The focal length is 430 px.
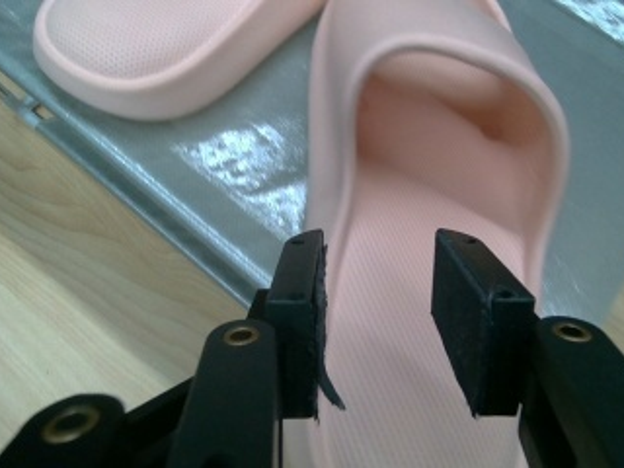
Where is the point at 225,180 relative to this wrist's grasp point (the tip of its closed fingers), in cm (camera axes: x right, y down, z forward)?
(-5.6, -3.1, 8.3)

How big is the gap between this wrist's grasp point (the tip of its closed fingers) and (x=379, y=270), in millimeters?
72

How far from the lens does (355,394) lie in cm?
16.3

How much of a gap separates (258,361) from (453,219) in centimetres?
15.1

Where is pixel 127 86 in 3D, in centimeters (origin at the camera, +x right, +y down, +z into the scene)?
(-7.7, -6.2, 18.4)

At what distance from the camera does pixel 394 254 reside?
0.608 ft

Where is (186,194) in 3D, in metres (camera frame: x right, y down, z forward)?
(-0.054, -0.017, 0.190)

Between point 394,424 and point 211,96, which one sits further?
point 211,96

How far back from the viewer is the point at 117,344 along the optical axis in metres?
0.35

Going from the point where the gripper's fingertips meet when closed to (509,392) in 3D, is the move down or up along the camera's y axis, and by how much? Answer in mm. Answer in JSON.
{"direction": "down", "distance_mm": 23}

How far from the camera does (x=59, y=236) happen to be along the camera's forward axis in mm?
381

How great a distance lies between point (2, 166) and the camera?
0.40 m

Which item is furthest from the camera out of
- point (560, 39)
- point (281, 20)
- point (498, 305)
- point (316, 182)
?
point (560, 39)

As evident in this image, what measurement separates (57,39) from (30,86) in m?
0.03

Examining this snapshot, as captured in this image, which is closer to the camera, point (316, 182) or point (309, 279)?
point (309, 279)

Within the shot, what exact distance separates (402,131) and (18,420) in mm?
348

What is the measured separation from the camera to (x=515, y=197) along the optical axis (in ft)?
0.64

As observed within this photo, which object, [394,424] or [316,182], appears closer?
[394,424]

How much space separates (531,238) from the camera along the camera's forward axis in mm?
187

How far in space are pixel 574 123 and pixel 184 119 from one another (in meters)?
0.20

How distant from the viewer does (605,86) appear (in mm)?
224

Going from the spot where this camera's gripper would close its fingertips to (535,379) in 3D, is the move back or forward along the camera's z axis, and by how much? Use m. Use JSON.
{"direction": "back", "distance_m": 0.043}

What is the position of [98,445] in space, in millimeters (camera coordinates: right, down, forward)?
(-26, 26, 54)

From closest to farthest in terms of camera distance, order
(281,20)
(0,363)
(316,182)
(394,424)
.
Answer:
(394,424)
(316,182)
(281,20)
(0,363)

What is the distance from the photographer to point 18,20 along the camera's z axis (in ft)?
0.72

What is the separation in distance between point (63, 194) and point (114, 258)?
3.13 inches

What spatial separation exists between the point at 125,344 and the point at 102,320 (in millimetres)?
28
